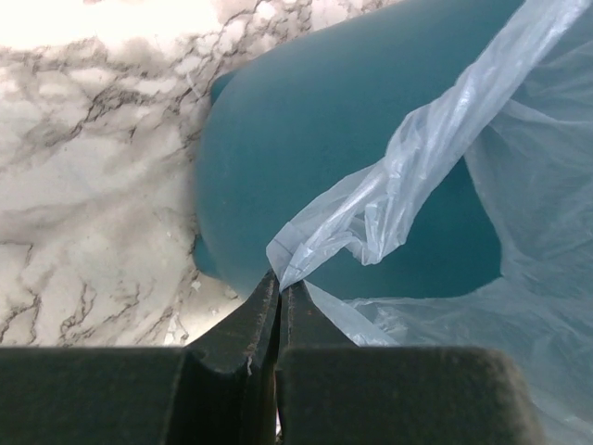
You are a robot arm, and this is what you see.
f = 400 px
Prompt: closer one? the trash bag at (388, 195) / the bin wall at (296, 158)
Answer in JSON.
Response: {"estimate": "trash bag"}

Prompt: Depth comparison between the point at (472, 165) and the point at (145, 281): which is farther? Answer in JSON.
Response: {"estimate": "point at (145, 281)"}

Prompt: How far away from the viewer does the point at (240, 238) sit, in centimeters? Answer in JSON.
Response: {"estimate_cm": 22.0}

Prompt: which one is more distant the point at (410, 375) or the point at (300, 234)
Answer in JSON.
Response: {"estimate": "point at (300, 234)"}

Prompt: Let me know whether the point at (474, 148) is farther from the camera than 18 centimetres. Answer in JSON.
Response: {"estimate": false}

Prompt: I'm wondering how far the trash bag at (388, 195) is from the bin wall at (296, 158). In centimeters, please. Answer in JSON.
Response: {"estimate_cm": 5.7}

